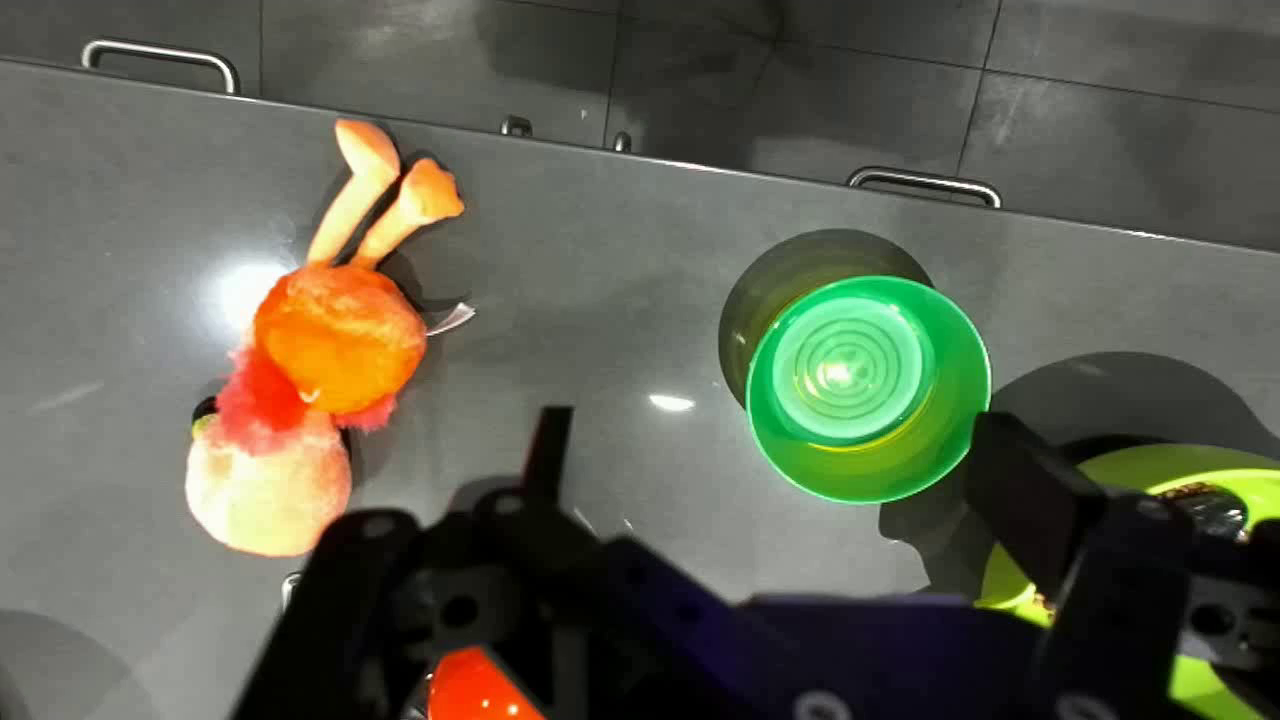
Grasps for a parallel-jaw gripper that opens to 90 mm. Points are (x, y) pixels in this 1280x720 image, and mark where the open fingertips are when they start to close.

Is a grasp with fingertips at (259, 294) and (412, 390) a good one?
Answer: Yes

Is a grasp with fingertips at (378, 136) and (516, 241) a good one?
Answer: No

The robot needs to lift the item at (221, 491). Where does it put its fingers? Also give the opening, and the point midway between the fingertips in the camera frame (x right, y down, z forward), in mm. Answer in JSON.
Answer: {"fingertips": [[246, 320], [404, 405]], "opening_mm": 90, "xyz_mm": [-164, 1, 380]}

